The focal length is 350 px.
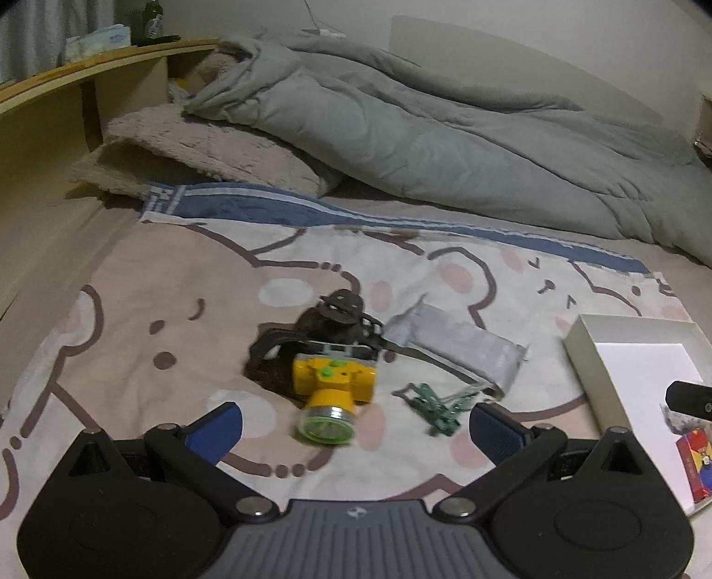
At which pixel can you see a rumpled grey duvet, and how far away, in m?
[449, 136], 0.648 m

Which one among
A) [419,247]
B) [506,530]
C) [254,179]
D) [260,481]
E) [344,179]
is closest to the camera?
[506,530]

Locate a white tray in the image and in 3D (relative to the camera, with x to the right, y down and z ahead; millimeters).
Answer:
[588,358], at (266, 72, 324)

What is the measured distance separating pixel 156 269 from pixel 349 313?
10.16 inches

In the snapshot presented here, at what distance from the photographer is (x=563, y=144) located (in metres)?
0.663

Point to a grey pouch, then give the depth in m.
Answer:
(458, 346), 0.343 m

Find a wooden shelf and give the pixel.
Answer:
(57, 108)

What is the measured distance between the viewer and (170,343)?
1.027 ft

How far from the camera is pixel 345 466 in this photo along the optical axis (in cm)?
25.4

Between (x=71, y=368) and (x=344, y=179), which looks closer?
(x=71, y=368)

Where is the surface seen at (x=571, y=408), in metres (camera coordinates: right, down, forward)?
(0.235, 0.122, 0.305)

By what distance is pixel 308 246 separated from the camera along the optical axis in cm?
46.7

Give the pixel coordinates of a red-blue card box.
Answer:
(698, 464)

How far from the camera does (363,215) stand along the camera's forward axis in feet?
1.898

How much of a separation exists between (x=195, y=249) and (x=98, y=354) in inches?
7.81

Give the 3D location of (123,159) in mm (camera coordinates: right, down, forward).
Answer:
(-428, -255, 504)

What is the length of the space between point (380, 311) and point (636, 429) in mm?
349

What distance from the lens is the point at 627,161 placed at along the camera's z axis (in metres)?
0.676

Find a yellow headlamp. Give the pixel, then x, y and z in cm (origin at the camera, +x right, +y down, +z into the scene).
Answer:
(331, 388), at (-2.0, 8.1, 27.5)

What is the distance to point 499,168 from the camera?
0.625 m

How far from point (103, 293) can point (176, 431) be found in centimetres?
34.5

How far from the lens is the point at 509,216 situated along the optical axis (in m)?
0.639

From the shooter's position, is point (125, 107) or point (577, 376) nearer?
point (577, 376)
